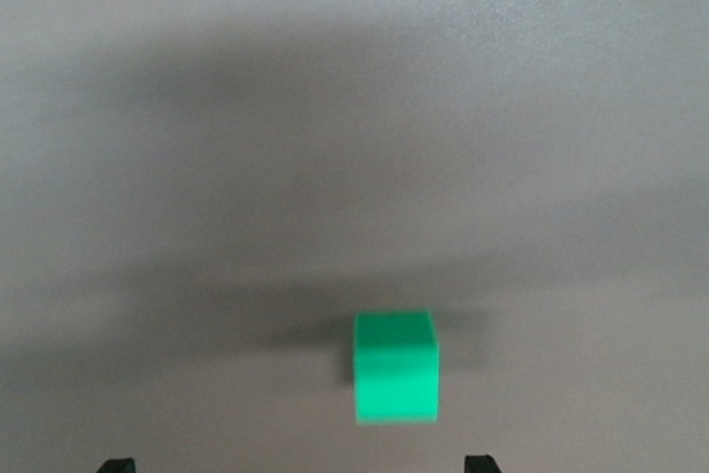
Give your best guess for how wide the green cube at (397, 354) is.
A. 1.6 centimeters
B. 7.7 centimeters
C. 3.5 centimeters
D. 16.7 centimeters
C
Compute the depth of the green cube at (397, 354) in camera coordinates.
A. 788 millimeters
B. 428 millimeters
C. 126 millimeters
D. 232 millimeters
D
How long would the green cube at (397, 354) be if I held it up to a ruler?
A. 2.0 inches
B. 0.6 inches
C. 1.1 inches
A
